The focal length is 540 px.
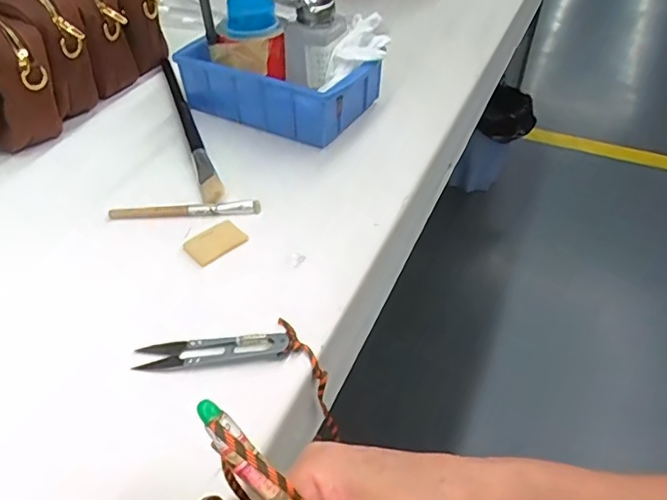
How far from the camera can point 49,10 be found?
0.539 m

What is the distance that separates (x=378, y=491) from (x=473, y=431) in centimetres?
199.3

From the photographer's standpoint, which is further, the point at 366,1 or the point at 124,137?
the point at 366,1

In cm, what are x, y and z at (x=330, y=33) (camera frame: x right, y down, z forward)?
(-0.3, -23.0, 57.8)

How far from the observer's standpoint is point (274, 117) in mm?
567

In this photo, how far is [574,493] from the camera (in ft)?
0.875

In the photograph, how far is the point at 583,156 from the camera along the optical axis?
81.98 inches

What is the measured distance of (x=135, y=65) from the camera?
667 millimetres

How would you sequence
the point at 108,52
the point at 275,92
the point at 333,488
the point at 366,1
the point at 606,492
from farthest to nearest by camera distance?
1. the point at 366,1
2. the point at 108,52
3. the point at 275,92
4. the point at 606,492
5. the point at 333,488

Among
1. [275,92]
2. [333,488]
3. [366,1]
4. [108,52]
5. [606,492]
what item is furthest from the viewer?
[366,1]

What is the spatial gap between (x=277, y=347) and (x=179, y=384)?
6.8 centimetres

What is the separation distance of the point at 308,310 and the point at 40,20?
1.294ft

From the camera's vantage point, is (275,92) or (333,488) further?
(275,92)

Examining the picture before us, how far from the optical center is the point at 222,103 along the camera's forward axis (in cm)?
59.9

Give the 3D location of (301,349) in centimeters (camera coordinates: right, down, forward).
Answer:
(-2.1, 6.7, 36.9)

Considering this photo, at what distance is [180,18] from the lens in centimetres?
85.7

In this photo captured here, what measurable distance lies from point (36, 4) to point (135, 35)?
0.135 metres

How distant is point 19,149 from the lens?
56.4cm

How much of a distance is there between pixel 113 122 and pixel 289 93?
0.661ft

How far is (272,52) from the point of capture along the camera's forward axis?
600 millimetres

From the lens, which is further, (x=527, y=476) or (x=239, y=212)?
(x=239, y=212)

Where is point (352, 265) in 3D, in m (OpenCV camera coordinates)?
(0.026, 0.021, 0.730)

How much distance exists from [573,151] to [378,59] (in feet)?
5.765
